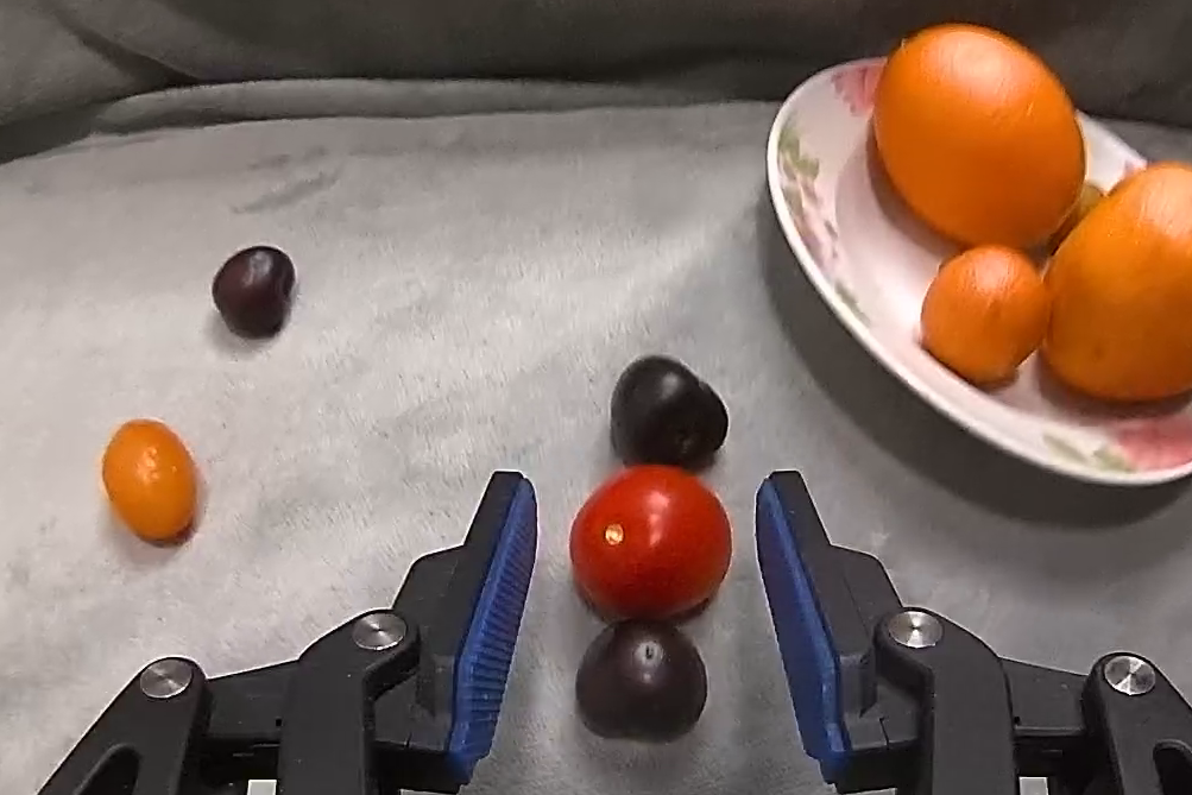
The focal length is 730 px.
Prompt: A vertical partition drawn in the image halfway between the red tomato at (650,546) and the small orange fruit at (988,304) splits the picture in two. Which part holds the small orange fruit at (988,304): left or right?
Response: Right

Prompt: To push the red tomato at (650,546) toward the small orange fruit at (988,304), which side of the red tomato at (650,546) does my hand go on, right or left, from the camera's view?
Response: Left

